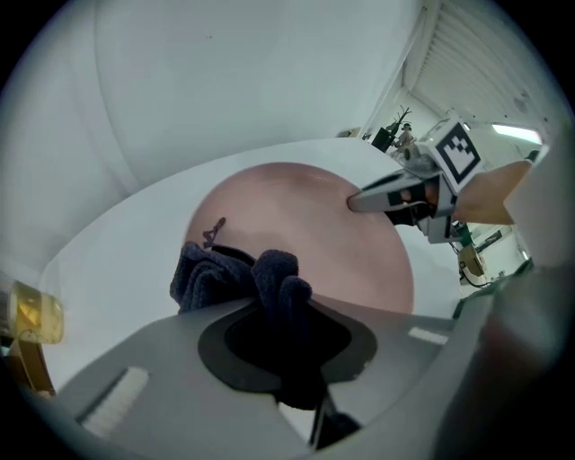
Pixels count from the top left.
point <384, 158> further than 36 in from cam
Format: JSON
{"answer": false}
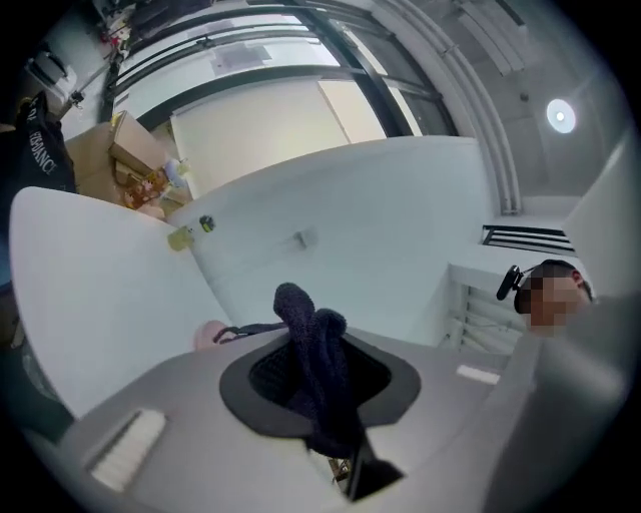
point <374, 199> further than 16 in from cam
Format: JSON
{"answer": true}
